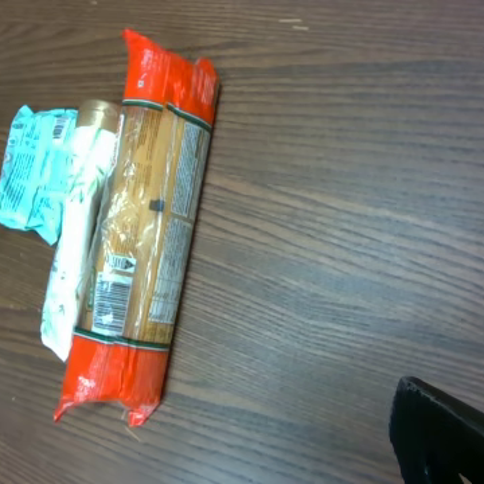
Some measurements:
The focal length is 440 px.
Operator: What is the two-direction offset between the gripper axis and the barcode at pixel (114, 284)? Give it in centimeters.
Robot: left by 4.7, then down by 9.2
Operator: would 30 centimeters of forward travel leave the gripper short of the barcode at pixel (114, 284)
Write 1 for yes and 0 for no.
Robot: 0
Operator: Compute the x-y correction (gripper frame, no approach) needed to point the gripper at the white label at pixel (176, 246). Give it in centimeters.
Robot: left by 0.2, then down by 7.7
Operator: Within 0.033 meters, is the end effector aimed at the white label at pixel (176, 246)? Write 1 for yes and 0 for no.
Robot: 0
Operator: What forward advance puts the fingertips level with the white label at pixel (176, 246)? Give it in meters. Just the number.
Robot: 0.239
